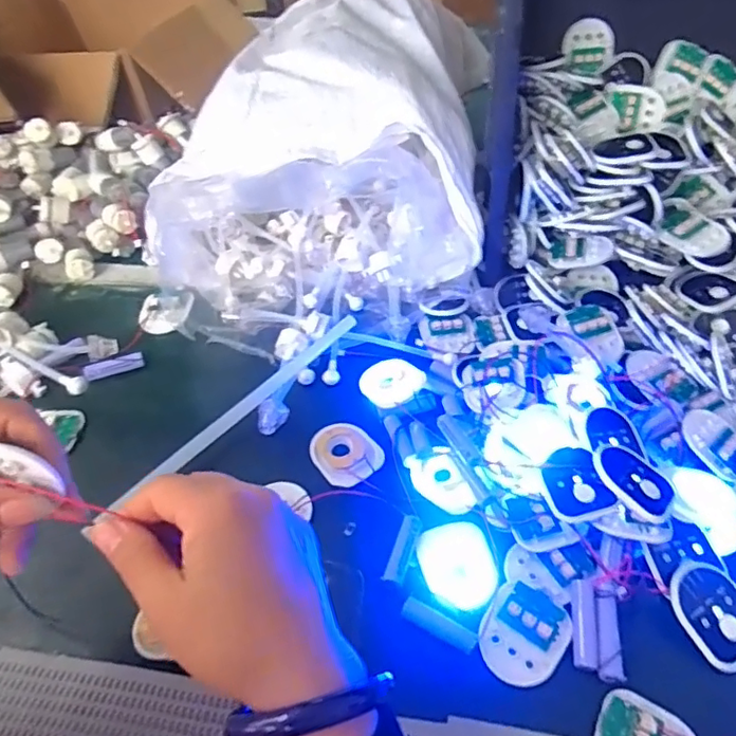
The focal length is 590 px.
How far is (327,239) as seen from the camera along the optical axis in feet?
2.007

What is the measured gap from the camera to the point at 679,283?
1.819ft

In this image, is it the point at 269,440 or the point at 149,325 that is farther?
the point at 149,325

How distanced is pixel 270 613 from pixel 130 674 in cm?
18.8

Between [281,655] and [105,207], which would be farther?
[105,207]

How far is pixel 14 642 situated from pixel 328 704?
267mm

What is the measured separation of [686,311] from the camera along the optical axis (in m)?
0.531

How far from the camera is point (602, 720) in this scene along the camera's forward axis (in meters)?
0.343

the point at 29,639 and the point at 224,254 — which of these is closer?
the point at 29,639

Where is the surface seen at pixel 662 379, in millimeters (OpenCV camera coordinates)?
(249, 8, 489)

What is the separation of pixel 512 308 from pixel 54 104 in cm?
79.1

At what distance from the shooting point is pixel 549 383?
466mm

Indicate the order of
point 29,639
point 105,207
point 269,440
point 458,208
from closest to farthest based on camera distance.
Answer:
point 29,639 < point 269,440 < point 458,208 < point 105,207

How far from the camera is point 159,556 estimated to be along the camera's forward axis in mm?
270

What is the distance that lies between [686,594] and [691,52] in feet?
1.752

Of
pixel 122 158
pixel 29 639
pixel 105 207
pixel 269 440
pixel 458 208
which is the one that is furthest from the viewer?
pixel 122 158

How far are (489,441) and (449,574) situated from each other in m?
0.099

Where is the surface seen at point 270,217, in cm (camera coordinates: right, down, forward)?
(-10.2, -16.1, 61.7)

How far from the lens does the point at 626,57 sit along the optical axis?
0.594 m

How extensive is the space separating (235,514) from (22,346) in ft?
1.299

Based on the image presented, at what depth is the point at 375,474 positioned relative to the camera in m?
0.463

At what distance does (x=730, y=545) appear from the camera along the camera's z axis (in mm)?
412

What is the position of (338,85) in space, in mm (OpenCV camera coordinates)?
(-28, -288, 582)
